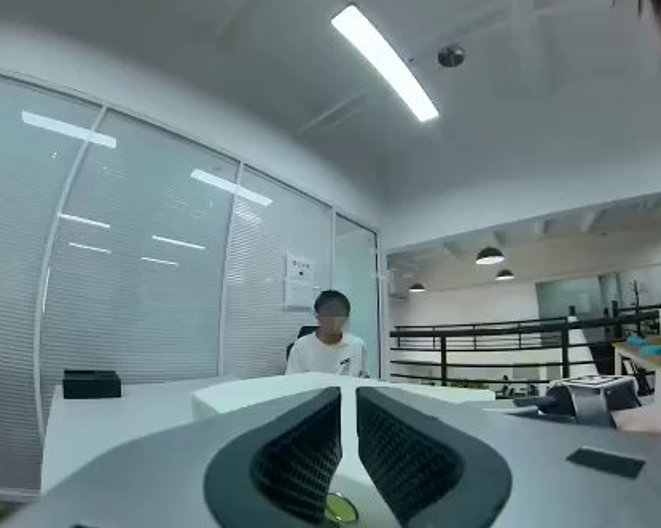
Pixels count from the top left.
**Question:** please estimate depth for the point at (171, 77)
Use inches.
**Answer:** 53.6 inches.

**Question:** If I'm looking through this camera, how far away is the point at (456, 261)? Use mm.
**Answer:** 4713 millimeters.

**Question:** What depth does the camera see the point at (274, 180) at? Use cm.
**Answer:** 198.7 centimeters.

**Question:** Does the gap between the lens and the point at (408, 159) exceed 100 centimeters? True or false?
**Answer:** True.

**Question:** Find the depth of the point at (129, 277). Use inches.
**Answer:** 44.1 inches.

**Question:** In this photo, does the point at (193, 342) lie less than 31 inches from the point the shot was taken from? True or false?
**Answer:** False.

